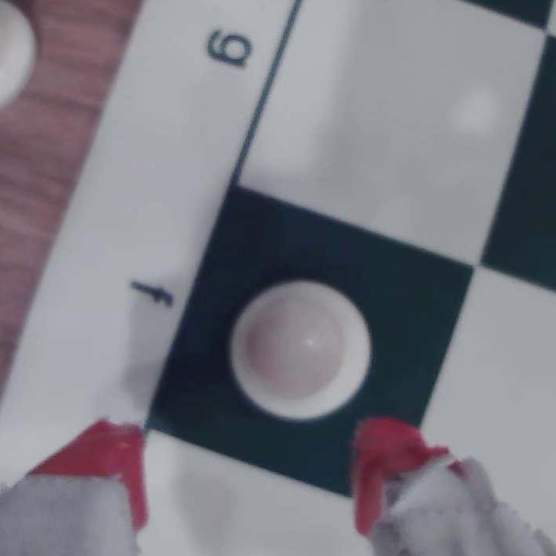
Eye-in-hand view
<question>The white pawn — how wide is it in reality?</question>
<answer>~0.019 meters</answer>
<question>what is distance of the white pawn to the camera</question>
<answer>~0.127 meters</answer>
